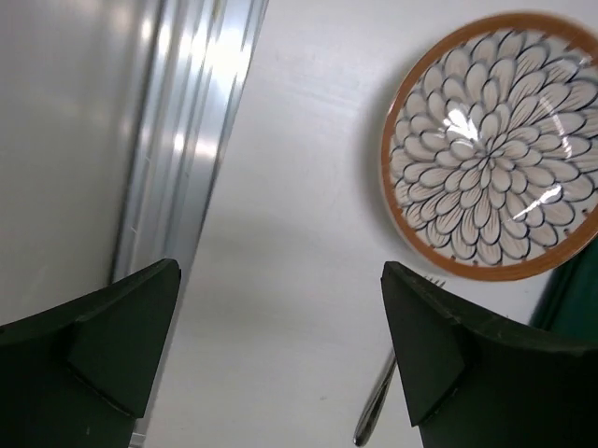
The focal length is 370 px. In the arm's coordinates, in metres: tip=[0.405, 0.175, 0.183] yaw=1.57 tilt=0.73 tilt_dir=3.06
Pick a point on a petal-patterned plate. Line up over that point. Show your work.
Petal-patterned plate: at (491, 144)
Going straight down, the gripper lands at: (273, 215)
Gap right in the picture: about 0.183 m
Gap up in the picture: about 0.060 m
Picture right, in the arm's axes = (cos(yaw), sin(yaw)) = (cos(1.57), sin(1.57)) = (0.001, 1.000)
Picture up, in the arm's axes = (-sin(yaw), cos(yaw)) = (-1.000, 0.001)
Move = gap right * picture right + gap up * picture up = 0.183 * (0.001, 1.000) + 0.060 * (-1.000, 0.001) = (-0.060, 0.183) m
Target = tip + move = (0.405, 0.175) + (-0.060, 0.183) = (0.345, 0.358) m
Length of the move = sqrt((-0.060)^2 + 0.183^2) = 0.193 m
Lined up before the move (within 0.02 m)? 0.193 >= 0.02, so no
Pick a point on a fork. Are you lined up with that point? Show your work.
Fork: at (378, 405)
Going straight down, the gripper lands at: (273, 215)
Gap right in the picture: about 0.100 m
Gap up in the picture: about -0.190 m
Picture right, in the arm's axes = (cos(yaw), sin(yaw)) = (cos(1.57), sin(1.57)) = (0.001, 1.000)
Picture up, in the arm's axes = (-sin(yaw), cos(yaw)) = (-1.000, 0.001)
Move = gap right * picture right + gap up * picture up = 0.100 * (0.001, 1.000) + (-0.190) * (-1.000, 0.001) = (0.190, 0.100) m
Target = tip + move = (0.405, 0.175) + (0.190, 0.100) = (0.595, 0.275) m
Length of the move = sqrt(0.190^2 + 0.100^2) = 0.215 m
Lined up (within 0.02 m)? 0.215 >= 0.02, so no
